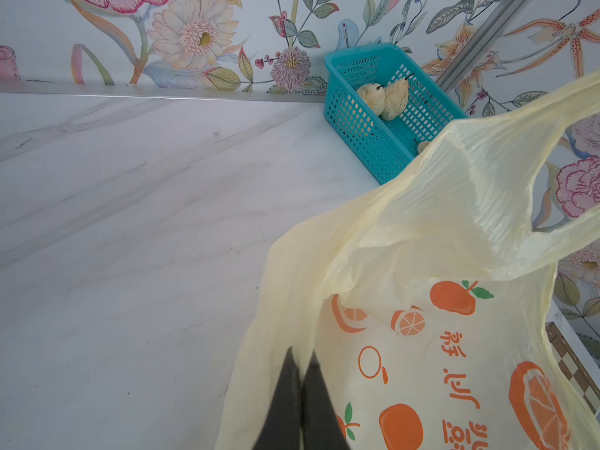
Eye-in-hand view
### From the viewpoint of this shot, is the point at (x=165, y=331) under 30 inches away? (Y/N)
Y

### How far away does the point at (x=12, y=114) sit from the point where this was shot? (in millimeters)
It's about 323 millimeters away.

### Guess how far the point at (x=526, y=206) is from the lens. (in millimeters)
Approximately 131 millimeters.

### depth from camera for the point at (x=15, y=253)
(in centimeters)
I'd estimate 26.6 centimeters.

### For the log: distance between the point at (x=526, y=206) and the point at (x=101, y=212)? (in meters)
Close to 0.404 meters.

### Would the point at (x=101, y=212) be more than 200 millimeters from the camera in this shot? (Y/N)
Y

